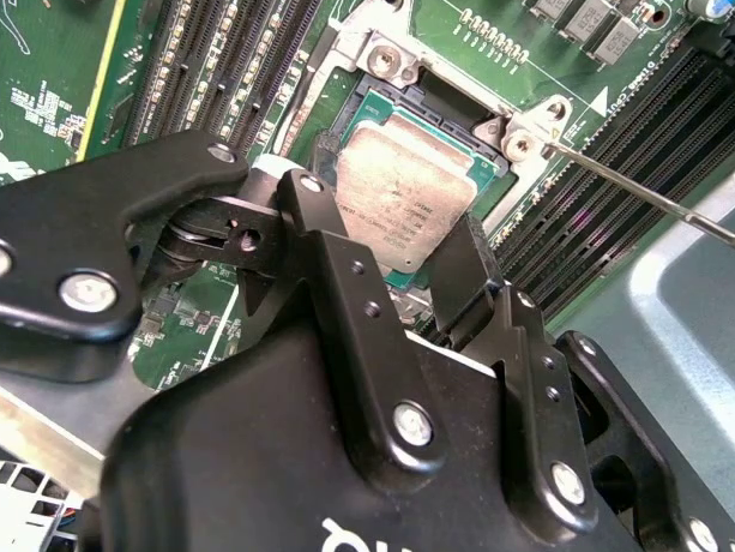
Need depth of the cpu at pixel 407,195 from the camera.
Roughly 144 millimeters.
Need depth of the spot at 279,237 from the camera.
Roughly 113 millimeters.
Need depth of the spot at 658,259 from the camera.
Roughly 169 millimeters.
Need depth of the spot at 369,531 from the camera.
Roughly 58 millimeters.
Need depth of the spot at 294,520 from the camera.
Roughly 55 millimeters.
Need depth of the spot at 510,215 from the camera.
Roughly 160 millimeters.
